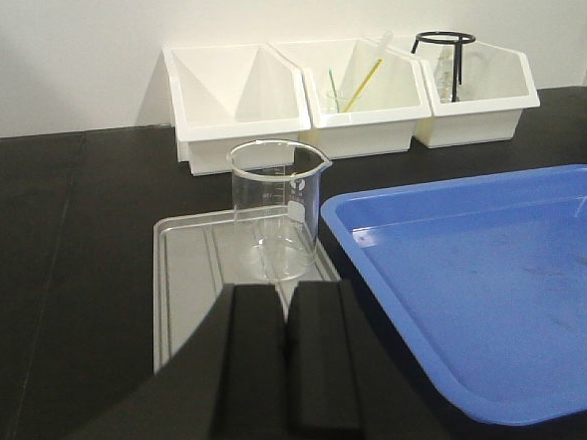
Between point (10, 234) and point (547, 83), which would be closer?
point (10, 234)

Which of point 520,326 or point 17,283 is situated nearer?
point 520,326

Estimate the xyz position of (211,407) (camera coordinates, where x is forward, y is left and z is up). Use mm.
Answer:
(70, 11, -26)

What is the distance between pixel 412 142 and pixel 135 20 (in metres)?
0.421

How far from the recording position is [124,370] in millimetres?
326

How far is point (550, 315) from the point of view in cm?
37.0

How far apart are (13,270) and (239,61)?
0.445 meters

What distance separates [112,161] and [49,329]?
1.013 feet

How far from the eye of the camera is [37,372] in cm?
32.4

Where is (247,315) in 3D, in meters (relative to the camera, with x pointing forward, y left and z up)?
(0.100, 0.009, -0.019)

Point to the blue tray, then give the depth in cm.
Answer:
[496,278], 41.0 cm

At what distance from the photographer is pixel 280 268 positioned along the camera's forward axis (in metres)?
0.403

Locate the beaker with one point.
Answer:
(274,212)

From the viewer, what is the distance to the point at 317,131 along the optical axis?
1.939 feet

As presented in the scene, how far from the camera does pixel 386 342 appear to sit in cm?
35.0

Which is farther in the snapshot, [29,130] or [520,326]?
[29,130]

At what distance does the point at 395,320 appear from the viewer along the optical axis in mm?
323

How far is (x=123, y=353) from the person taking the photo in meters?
0.339

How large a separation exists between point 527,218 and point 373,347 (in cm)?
45.9
